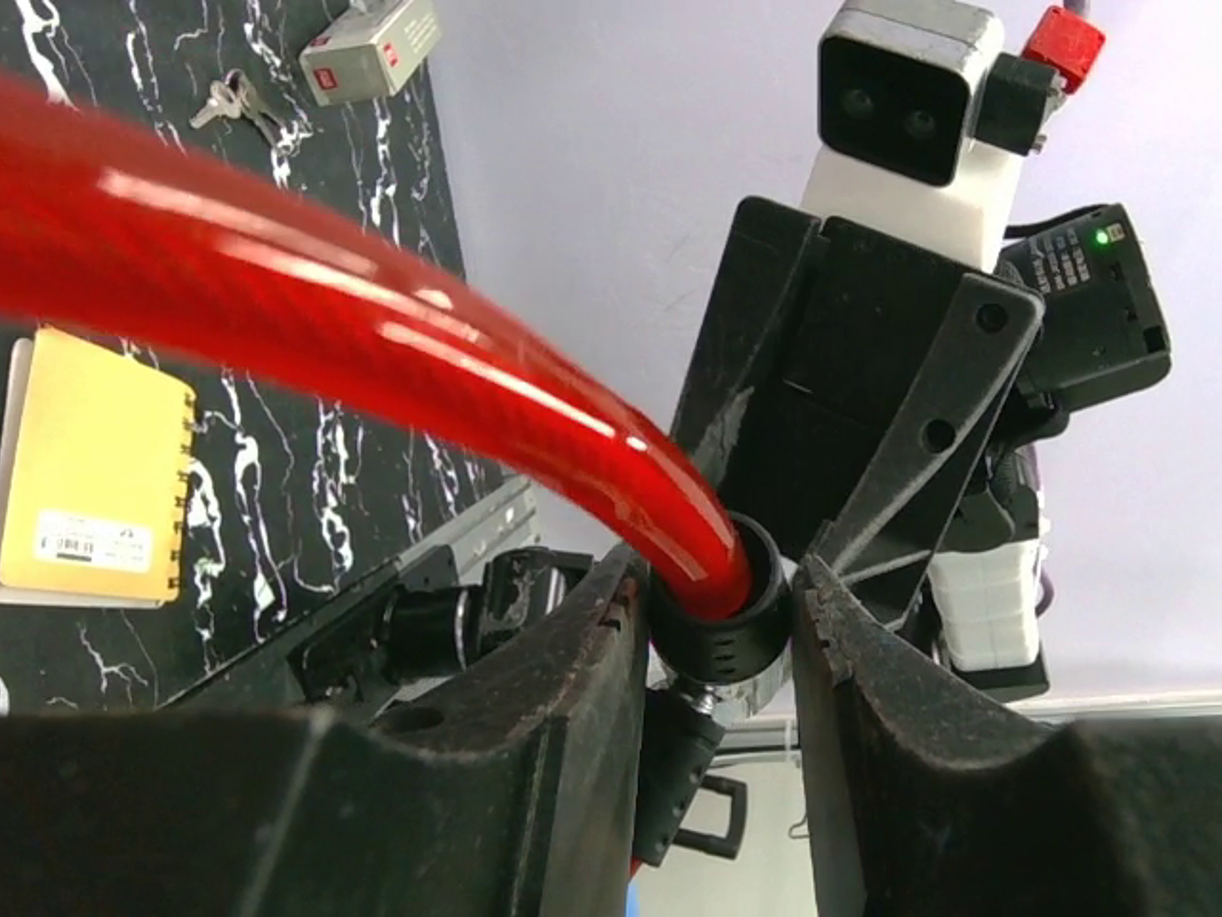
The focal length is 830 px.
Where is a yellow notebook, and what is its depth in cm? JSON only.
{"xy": [86, 533], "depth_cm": 33.4}
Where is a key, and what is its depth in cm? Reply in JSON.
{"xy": [220, 106], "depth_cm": 45.0}
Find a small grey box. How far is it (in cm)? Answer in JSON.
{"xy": [367, 52], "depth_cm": 52.2}
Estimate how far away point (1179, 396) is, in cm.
73.7
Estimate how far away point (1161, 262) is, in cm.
70.6
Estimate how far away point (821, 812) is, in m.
0.087
